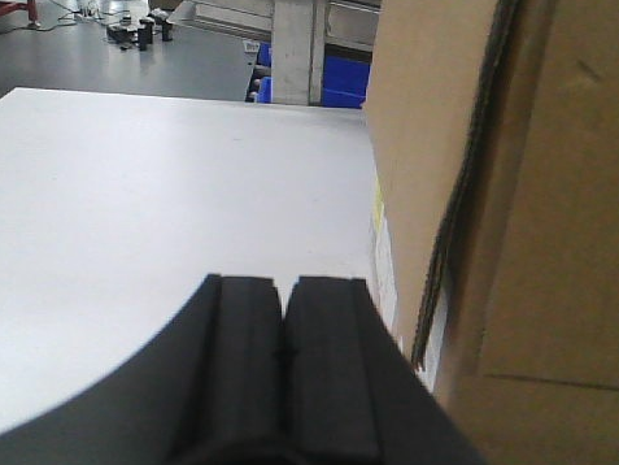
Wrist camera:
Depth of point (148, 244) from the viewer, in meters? That's 0.476 m.
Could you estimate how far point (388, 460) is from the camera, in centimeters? The depth is 6.9 cm.
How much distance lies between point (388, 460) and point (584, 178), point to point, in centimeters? They're about 10.6 cm apart.
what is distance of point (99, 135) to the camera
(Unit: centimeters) Close to 64.8 cm.
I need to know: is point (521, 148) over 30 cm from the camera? No.
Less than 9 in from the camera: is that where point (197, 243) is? No.
